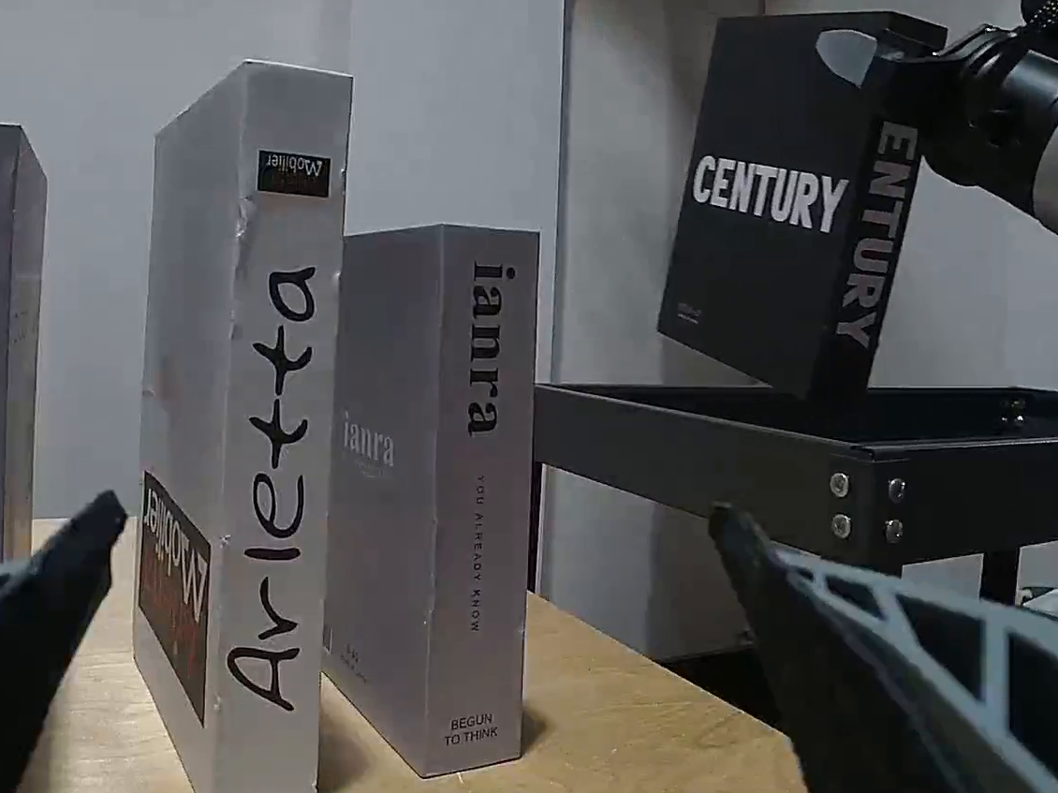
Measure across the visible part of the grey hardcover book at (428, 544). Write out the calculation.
Real size ≈ 22.0 cm
Edges: (420, 772), (440, 226)
Apparent size = √((440 − 420)² + (772 − 226)²) = 546 px
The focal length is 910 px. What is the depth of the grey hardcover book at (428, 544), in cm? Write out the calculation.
Distance from the camera = focal length × real size / apparent size = 910 × 22.0 / 546 = 36.7 cm
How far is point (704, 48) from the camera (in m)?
2.402
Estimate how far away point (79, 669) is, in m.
0.432
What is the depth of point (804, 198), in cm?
51.9
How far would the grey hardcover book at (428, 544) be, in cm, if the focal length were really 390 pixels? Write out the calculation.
Distance from the camera = focal length × real size / apparent size = 390 × 22.0 / 546 = 15.7 cm
